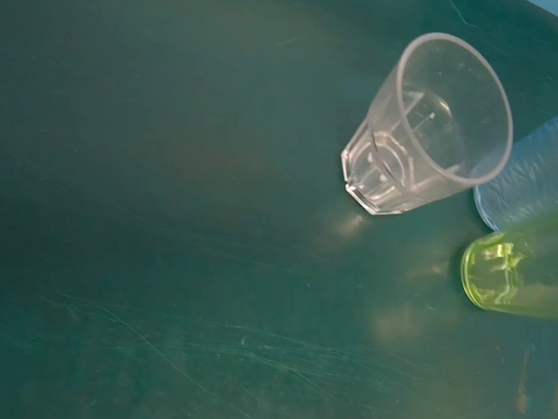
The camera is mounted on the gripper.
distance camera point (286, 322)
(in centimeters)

23.5 centimeters or so.

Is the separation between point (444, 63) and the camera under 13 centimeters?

No.

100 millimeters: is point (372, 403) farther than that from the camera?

Yes.

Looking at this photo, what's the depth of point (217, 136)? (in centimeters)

Close to 25.9 centimeters.

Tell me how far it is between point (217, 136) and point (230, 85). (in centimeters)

approx 3.7 centimeters

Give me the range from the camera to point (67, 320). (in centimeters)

Close to 20.7 centimeters.

